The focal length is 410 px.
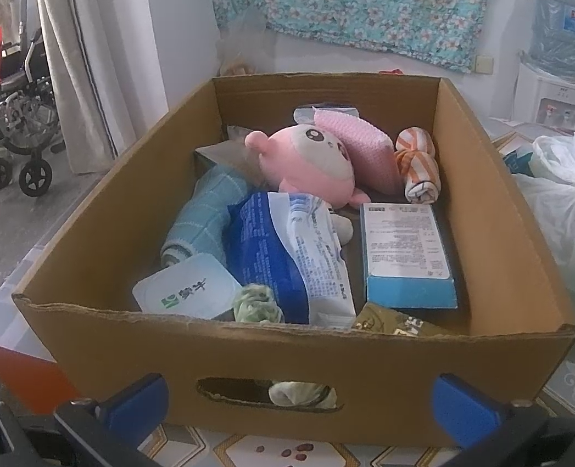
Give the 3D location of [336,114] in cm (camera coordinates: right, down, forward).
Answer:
(5.5, -13.5, 45.4)

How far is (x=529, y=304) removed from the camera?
19.9 centimetres

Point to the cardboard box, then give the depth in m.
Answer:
[297, 358], 0.187 m

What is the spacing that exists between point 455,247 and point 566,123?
1.66 meters

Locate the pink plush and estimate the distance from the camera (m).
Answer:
(308, 166), 0.414 m

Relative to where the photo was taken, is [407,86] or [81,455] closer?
[81,455]

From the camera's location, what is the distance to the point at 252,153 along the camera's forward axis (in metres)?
0.44

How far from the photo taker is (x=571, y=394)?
0.24 m

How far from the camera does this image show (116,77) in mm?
1478

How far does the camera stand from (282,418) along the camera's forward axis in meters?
0.23

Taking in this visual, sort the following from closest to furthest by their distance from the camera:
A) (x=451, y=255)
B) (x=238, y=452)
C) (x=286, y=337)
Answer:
(x=286, y=337) < (x=238, y=452) < (x=451, y=255)

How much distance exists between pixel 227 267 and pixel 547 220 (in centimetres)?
27.6

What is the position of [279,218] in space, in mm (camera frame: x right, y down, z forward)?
(-7, -13, 363)

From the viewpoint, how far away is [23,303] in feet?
0.65

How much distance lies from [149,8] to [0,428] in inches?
63.66

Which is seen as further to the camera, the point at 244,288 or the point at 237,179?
the point at 237,179

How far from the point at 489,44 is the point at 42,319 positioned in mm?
2027

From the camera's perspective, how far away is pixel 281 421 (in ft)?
0.75

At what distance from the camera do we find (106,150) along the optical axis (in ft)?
5.35
